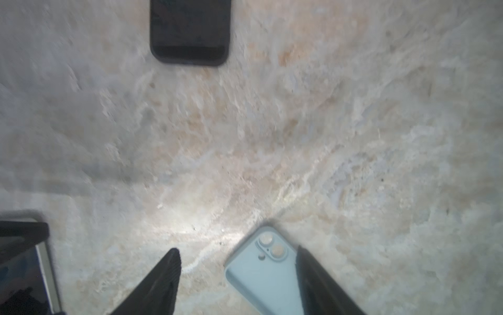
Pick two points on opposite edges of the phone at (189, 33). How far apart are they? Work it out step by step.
True span ≈ 7.5 cm
Opposite edges: (149, 33), (229, 33)
Span in pixels = 229 − 149 = 80 px
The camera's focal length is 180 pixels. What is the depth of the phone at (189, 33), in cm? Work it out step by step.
Distance from the camera = focal length × true span ÷ span in pixels = 180 × 7.5 ÷ 80 = 16.9 cm
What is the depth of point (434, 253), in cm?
19.3
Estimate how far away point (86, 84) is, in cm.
17.8
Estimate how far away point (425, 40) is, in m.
0.169
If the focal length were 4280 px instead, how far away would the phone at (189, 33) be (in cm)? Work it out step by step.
Distance from the camera = focal length × true span ÷ span in pixels = 4280 × 7.5 ÷ 80 = 401.2 cm
